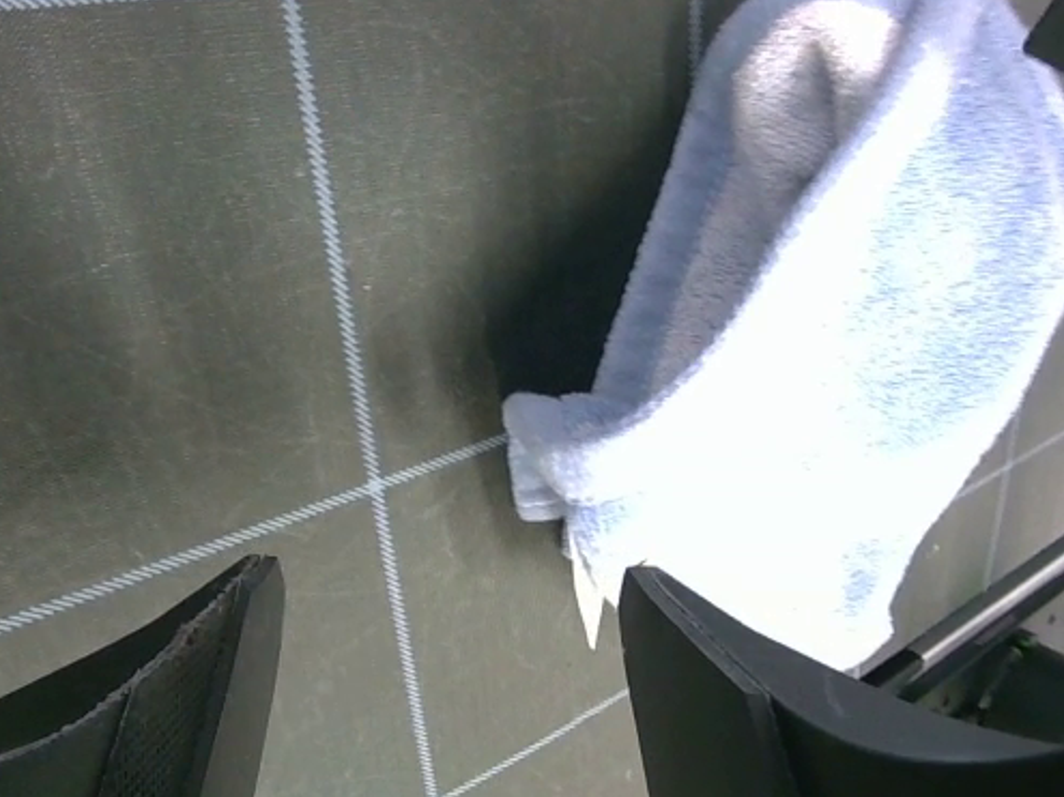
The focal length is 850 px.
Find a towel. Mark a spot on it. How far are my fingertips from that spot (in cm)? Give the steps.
Where the fingertips would meet: pixel (449, 578), depth ~ 14.9 cm
Towel: pixel (869, 239), depth ~ 19.2 cm
Ahead = object depth - fingertip depth = 19.2 - 14.9 = 4.3 cm
Right of the fingertips ~ 9.5 cm
Down from the fingertips ~ -7.2 cm
Total distance = sqrt(ahead**2 + right**2 + down**2) = sqrt(4.3**2 + 9.5**2 + (-7.2)**2) = 12.7 cm
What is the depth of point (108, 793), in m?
0.076
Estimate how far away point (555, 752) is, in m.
0.276
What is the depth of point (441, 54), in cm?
18.0
